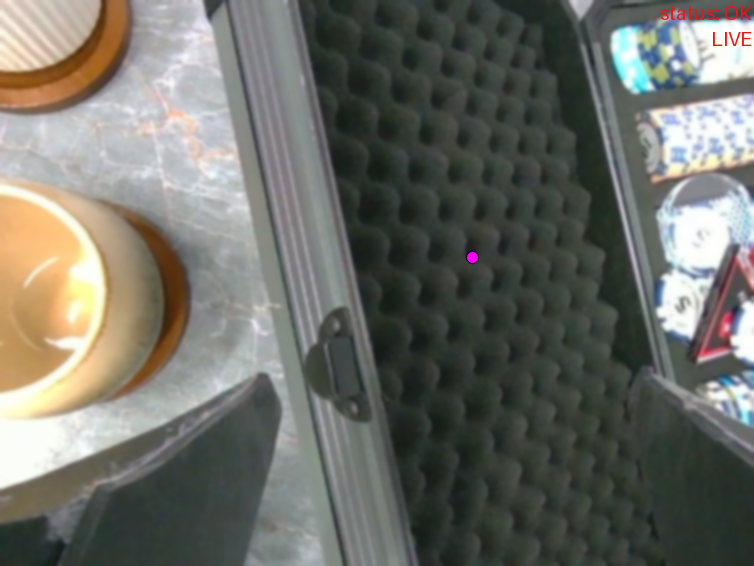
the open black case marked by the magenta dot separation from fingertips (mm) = 129
